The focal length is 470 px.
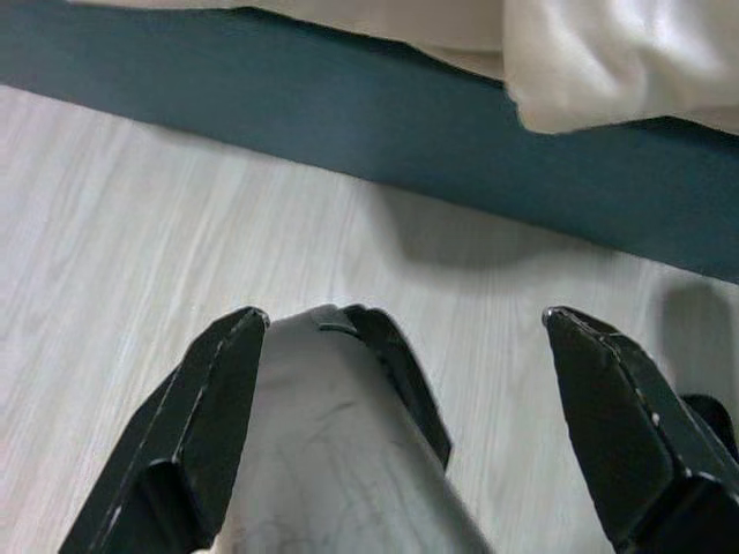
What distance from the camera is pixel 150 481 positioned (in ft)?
0.215

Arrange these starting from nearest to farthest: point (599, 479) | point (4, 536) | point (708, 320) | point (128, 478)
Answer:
point (128, 478), point (599, 479), point (4, 536), point (708, 320)

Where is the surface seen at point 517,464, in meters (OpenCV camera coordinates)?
(0.136, 0.180, 0.444)

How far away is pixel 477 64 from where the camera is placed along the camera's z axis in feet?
0.883

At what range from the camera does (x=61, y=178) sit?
0.457 m

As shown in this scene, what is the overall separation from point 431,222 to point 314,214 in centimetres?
12.2

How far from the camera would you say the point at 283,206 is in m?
0.476

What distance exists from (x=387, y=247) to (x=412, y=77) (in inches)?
7.93

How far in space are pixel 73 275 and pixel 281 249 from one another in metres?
0.194

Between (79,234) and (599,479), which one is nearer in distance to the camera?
(599,479)

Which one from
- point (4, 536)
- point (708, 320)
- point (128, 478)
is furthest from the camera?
point (708, 320)

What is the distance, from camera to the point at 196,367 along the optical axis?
79 millimetres

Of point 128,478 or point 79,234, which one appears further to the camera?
point 79,234

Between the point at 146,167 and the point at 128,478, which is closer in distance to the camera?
the point at 128,478

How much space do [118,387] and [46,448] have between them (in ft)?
0.248

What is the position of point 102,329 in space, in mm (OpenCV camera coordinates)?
(-253, 50, 432)

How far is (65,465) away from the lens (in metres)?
0.408

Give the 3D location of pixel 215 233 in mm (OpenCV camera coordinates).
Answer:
(-157, -41, 462)

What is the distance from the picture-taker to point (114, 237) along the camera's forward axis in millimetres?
451

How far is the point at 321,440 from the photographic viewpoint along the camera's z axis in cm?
11.5

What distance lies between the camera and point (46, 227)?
0.444m

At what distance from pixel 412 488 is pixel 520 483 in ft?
1.273

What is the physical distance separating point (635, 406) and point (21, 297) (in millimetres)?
509
